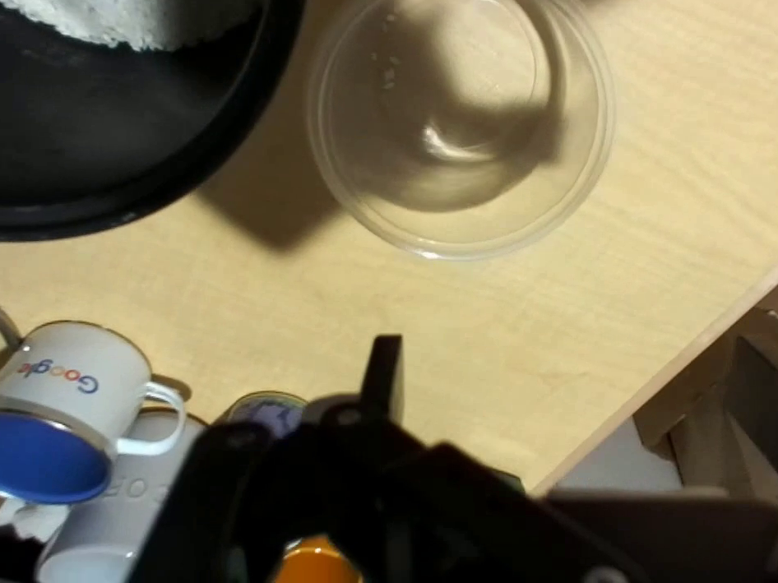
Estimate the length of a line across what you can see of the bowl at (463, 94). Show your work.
Physical size ≈ 17.3 cm
Edges: (307, 124), (613, 124)
Size in the image = 613 − 307 = 306 px
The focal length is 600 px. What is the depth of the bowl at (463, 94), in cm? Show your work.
Depth = focal length × physical size / size in the image = 600 × 17.3 / 306 = 33.9 cm
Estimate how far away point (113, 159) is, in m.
0.230
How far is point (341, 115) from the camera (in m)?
0.333
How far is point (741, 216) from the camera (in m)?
0.394
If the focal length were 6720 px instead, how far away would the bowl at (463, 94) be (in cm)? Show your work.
Depth = focal length × physical size / size in the image = 6720 × 17.3 / 306 = 379.9 cm
